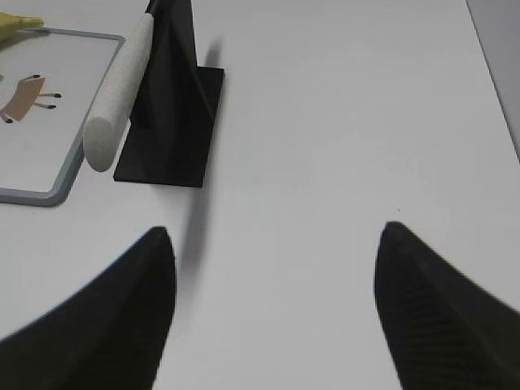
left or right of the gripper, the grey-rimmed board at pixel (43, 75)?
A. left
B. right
A
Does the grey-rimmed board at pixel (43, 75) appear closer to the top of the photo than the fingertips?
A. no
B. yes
B
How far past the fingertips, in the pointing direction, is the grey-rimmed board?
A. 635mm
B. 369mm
B
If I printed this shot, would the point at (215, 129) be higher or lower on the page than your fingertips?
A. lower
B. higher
B
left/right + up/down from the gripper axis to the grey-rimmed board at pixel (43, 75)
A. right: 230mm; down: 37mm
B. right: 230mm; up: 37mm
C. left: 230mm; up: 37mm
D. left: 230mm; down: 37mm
D
